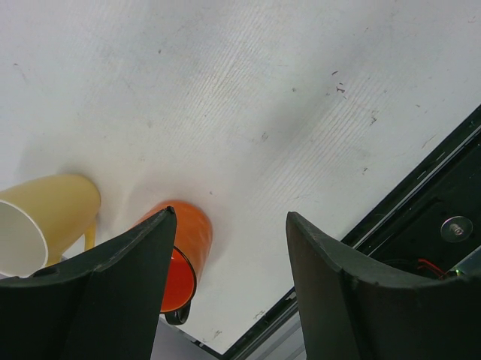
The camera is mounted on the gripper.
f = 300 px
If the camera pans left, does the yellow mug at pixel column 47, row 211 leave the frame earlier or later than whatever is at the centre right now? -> later
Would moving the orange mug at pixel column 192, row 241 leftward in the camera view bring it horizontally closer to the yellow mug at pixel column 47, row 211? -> yes
